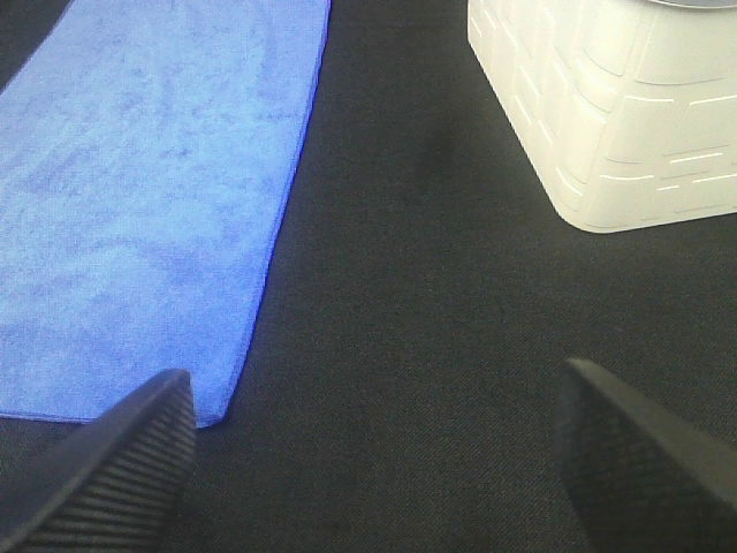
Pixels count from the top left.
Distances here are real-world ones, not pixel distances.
The spot at pixel x=385, y=381 lies at a distance from the spot at pixel x=677, y=513 of about 0.296 m.
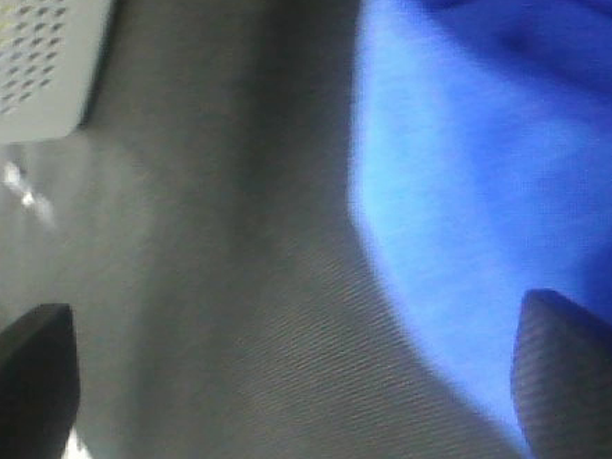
The spot at pixel x=212, y=402 lies at a distance from the spot at pixel x=266, y=317 of about 0.076 m.
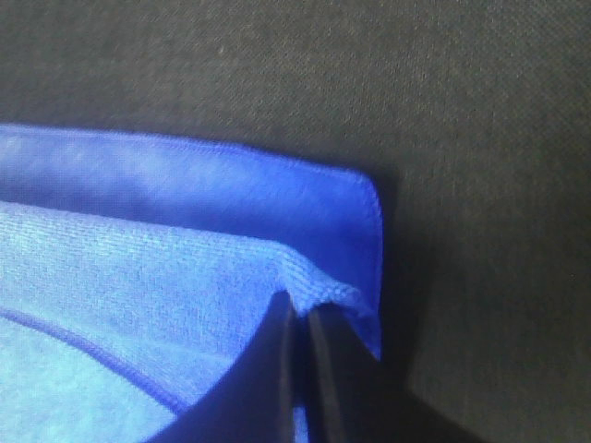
The spot at pixel x=349, y=361 lies at a distance from the spot at pixel x=520, y=293 of about 0.096 m.
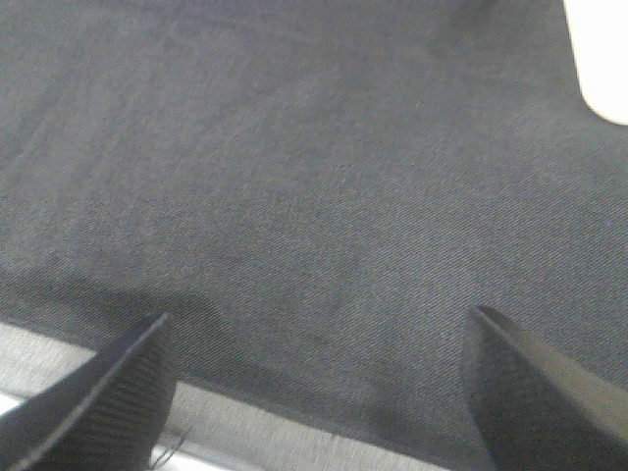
The spot at pixel x=159, y=263 lies at a distance from the spot at pixel x=495, y=255 of about 0.233 m.
